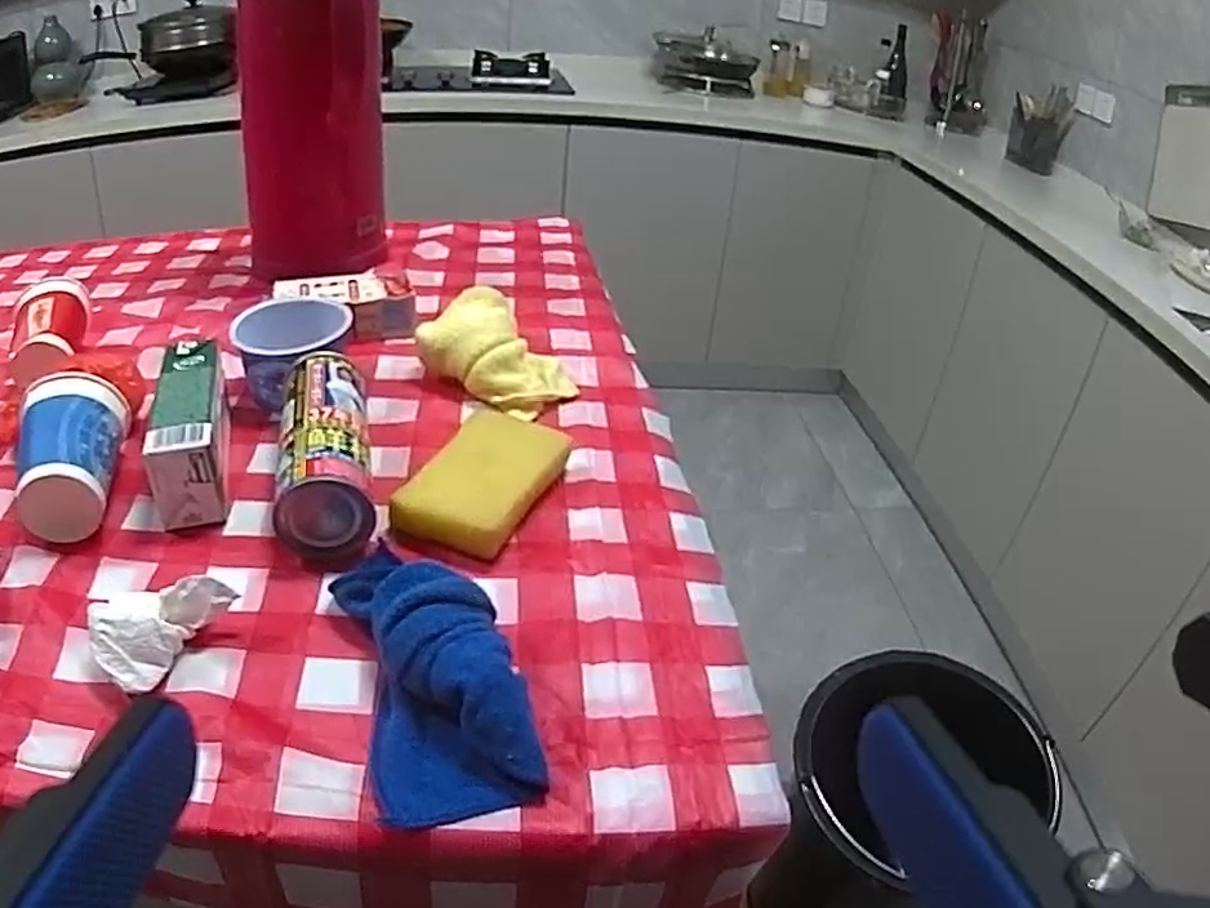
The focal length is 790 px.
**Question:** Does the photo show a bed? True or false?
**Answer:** false

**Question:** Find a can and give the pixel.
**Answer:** (x=323, y=454)

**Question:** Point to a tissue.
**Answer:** (x=151, y=630)

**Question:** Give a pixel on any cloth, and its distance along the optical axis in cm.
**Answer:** (x=452, y=681), 30.2 centimeters

